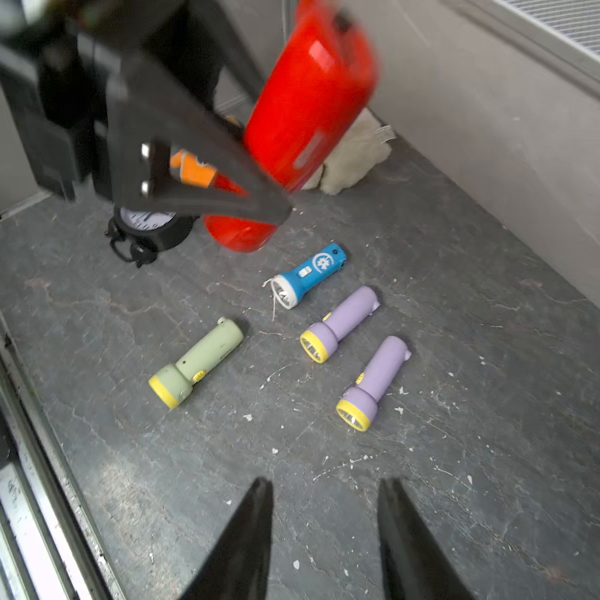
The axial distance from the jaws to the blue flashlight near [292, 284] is 36.0 cm.
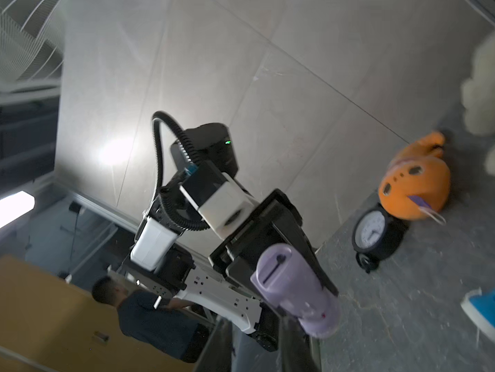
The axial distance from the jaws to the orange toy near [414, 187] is 29.0 cm.
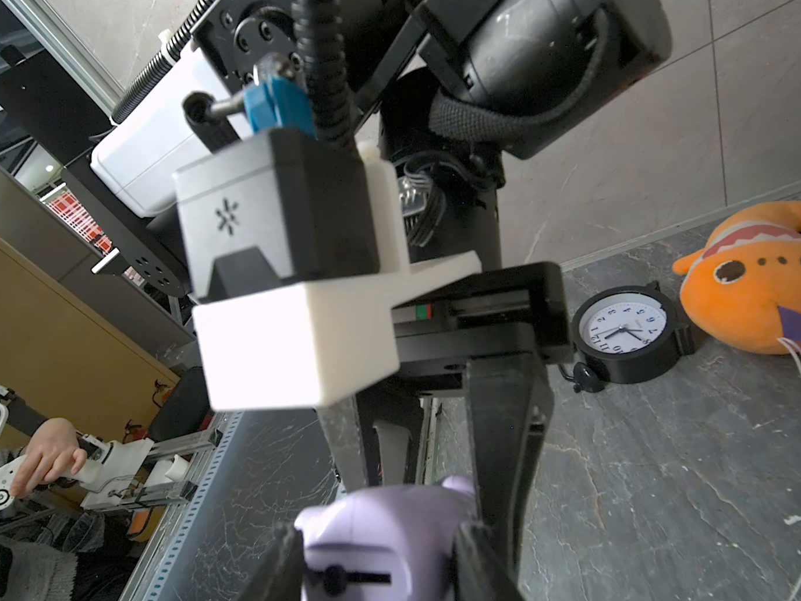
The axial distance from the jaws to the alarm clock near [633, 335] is 31.4 cm.
